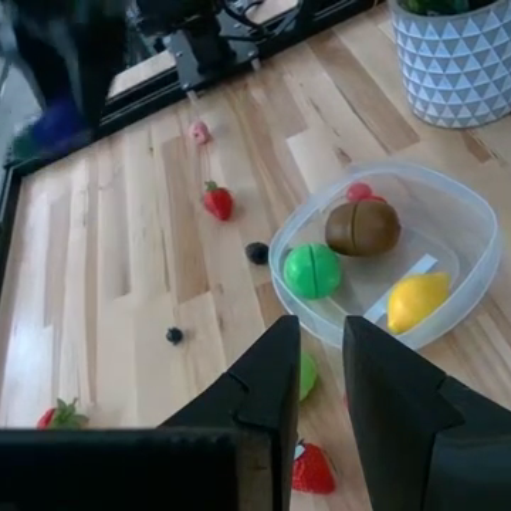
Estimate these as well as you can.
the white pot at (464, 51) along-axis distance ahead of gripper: 35.0 centimetres.
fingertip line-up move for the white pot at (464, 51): Right by 14.7 centimetres / up by 9.1 centimetres.
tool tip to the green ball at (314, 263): 26.5 centimetres.
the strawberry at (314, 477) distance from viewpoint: 31.4 centimetres.
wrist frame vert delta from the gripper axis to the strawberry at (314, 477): Down by 19.2 centimetres.
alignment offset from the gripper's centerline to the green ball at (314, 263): Right by 1.1 centimetres / down by 7.5 centimetres.
